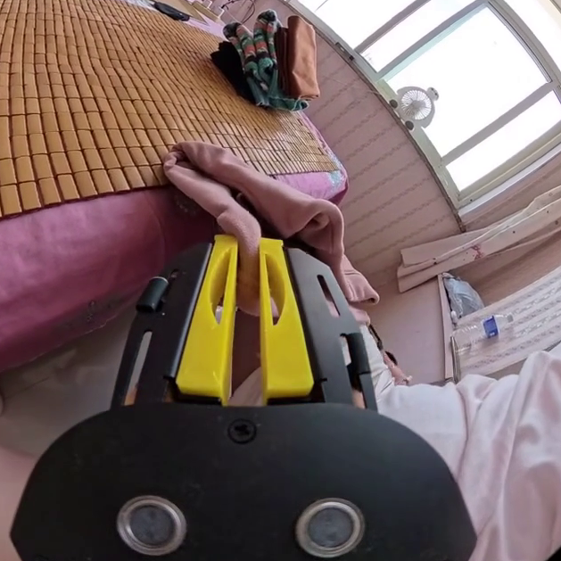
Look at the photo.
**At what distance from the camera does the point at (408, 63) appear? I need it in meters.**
~1.290 m.

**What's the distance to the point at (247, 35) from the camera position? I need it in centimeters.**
~61.8 cm.

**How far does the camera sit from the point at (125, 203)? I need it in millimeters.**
~291 mm.

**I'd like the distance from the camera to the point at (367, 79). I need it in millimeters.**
~1415 mm.

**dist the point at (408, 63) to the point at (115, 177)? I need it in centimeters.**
~213.7 cm.

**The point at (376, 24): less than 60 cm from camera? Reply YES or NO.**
NO.

